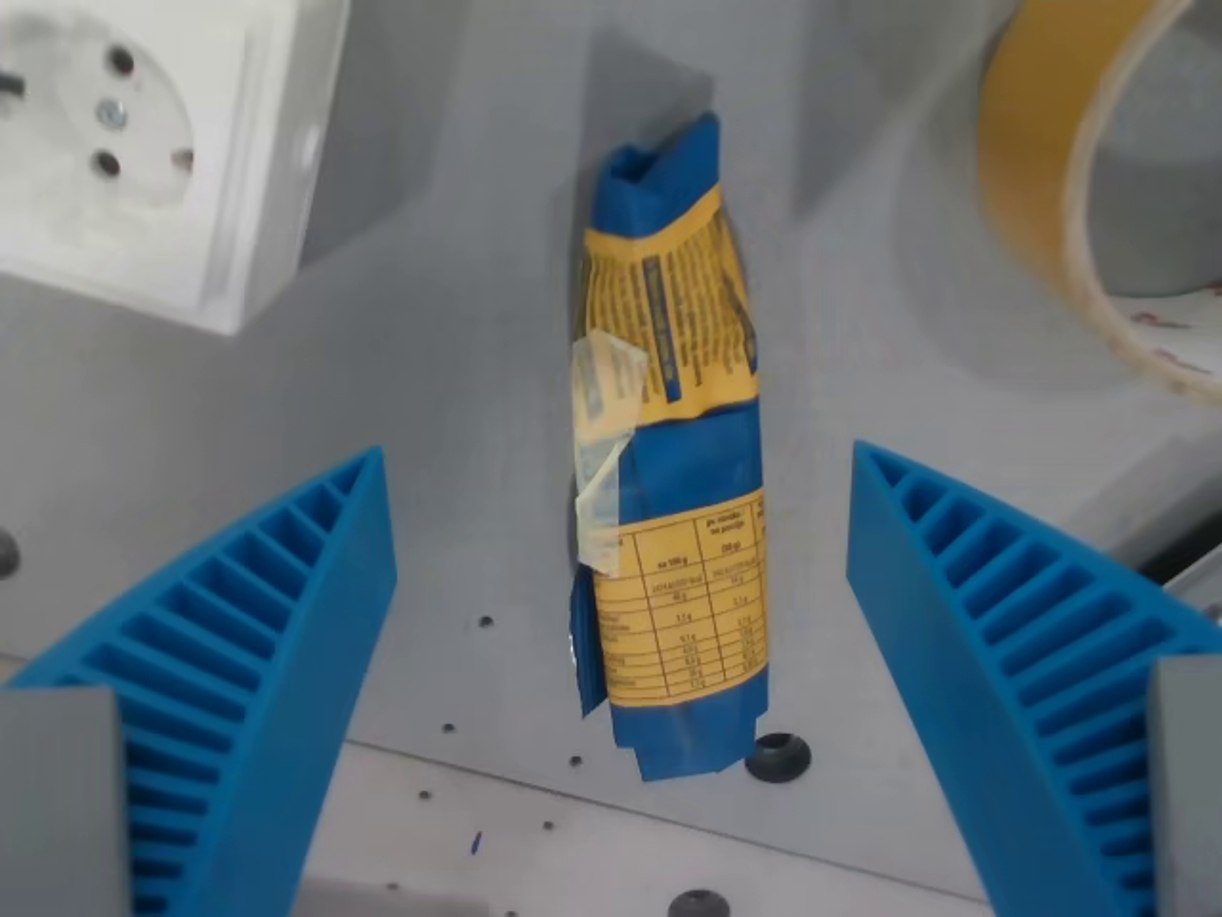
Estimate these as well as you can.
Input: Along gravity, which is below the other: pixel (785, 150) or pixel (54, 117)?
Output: Pixel (785, 150).
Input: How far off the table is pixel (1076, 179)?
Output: About 50 mm.
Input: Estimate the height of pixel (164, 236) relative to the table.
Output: About 44 mm.
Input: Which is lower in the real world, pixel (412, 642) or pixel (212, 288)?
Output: Pixel (412, 642).
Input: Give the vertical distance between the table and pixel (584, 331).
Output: About 25 mm.
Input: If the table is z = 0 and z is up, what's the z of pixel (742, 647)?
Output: About 24 mm.
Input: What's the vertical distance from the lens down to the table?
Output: About 246 mm.
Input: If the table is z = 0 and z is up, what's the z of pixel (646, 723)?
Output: About 28 mm.
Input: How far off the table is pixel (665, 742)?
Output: About 28 mm.
